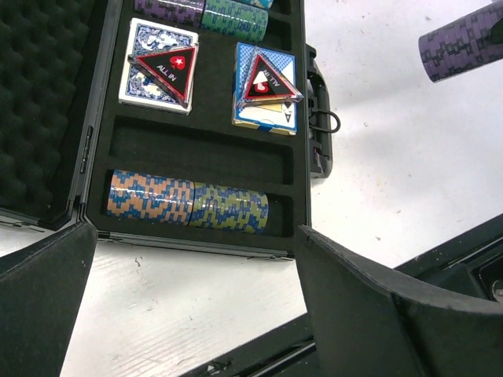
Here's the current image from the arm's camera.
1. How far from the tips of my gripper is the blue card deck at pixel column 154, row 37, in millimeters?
The fingertips are 245 millimeters from the blue card deck at pixel column 154, row 37.
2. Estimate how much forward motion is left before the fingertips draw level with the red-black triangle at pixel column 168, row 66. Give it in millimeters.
Close to 205 millimeters.
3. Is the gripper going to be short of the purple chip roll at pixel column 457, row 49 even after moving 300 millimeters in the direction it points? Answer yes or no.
no
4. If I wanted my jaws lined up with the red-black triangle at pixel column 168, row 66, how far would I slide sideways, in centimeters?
Around 3.0 centimeters to the left.
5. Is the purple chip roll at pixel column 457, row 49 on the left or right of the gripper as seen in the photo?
Right for the purple chip roll at pixel column 457, row 49.
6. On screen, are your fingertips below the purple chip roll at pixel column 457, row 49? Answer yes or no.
Yes.
